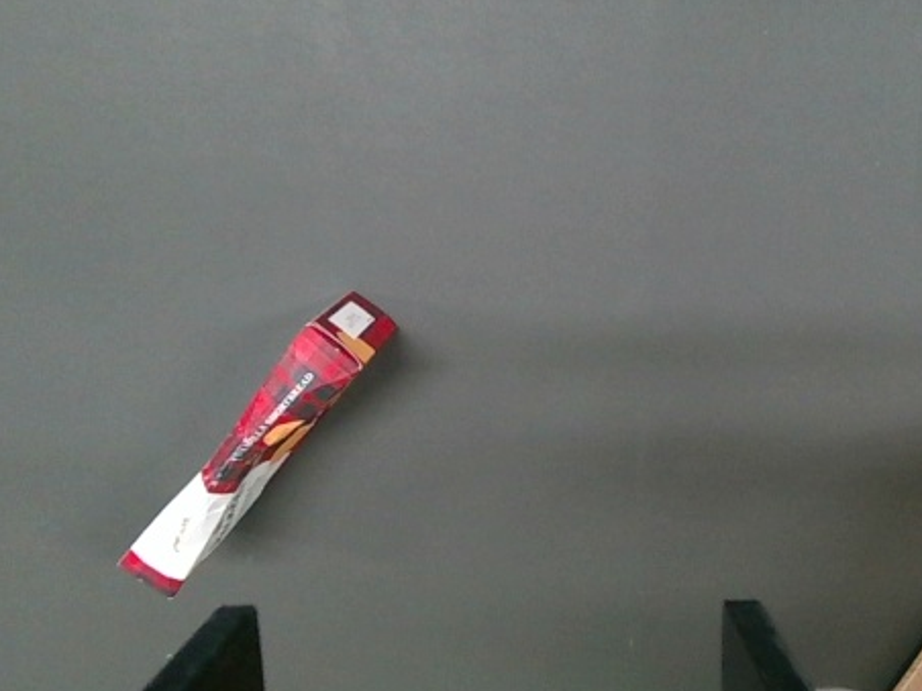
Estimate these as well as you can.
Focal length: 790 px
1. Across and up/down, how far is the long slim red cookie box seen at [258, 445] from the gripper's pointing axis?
6.2 inches left / 2.0 inches down
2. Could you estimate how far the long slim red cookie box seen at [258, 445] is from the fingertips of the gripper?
13.7 inches
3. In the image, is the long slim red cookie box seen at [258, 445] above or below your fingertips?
above
